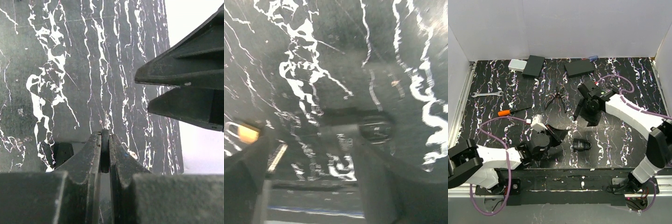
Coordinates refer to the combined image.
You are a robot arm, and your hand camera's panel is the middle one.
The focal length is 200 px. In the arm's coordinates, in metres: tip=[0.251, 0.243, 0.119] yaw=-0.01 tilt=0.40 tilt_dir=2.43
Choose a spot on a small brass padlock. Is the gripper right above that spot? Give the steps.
Small brass padlock: at (246, 133)
Where the gripper would land: (339, 80)
Error right in the image ≈ -0.134 m
Error up in the image ≈ -0.102 m
Image right, in the arm's axes = (cos(yaw), sin(yaw)) = (cos(-0.01), sin(-0.01)) = (1.000, -0.010)
Image up, in the arm's axes = (-sin(yaw), cos(yaw)) = (0.010, 1.000)
Move = error right × image right + error up × image up = -0.134 × (1.000, -0.010) + (-0.102) × (0.010, 1.000) = (-0.135, -0.101) m
Target = tip + move = (0.251, 0.243) + (-0.135, -0.101) = (0.116, 0.142) m
Distance to move = √((-0.135)² + (-0.101)²) = 0.169 m
Lined up (within 0.02 m)? 0.169 ≥ 0.02, so no
